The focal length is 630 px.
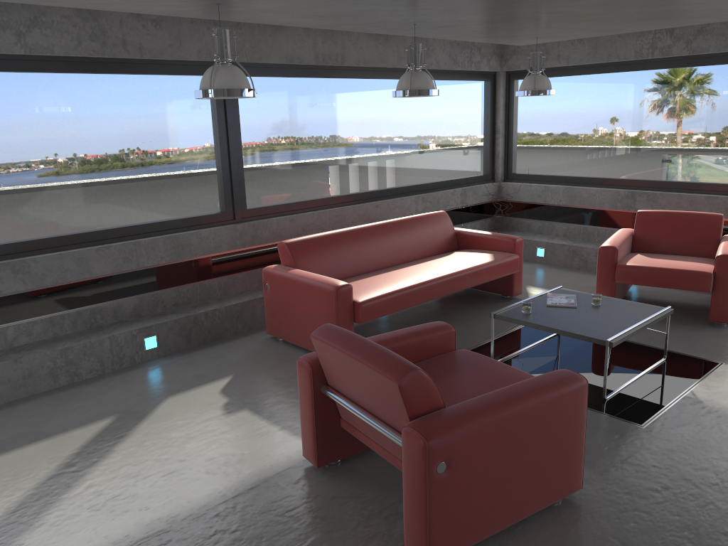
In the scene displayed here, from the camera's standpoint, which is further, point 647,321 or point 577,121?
point 577,121

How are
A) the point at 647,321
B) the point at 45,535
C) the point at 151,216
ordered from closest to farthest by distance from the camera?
the point at 45,535 < the point at 647,321 < the point at 151,216

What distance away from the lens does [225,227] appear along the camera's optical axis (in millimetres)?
5976

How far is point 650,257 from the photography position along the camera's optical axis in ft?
20.2

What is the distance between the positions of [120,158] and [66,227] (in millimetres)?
726

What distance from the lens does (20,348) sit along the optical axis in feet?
15.8

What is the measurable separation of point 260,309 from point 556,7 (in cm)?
359

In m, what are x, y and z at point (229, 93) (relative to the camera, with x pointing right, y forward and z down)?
(-0.82, 3.87, -1.10)

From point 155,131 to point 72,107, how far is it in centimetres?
71

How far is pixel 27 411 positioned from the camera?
4.43 meters

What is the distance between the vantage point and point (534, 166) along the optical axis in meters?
8.62

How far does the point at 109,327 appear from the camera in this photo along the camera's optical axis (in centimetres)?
525

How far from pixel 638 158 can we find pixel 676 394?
13.4 ft

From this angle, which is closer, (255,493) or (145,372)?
(255,493)

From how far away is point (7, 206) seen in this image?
4819 mm

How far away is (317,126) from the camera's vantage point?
265 inches

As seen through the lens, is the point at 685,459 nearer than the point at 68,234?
Yes

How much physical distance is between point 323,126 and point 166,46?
194 cm

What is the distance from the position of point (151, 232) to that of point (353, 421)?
3068mm

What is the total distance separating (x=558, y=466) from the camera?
120 inches

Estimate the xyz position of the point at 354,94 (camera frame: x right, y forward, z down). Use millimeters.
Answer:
(-107, 7002, -1978)

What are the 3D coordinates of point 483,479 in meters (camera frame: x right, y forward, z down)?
(0.53, 2.77, 0.91)

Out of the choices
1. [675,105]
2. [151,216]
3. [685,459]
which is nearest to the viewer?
[685,459]
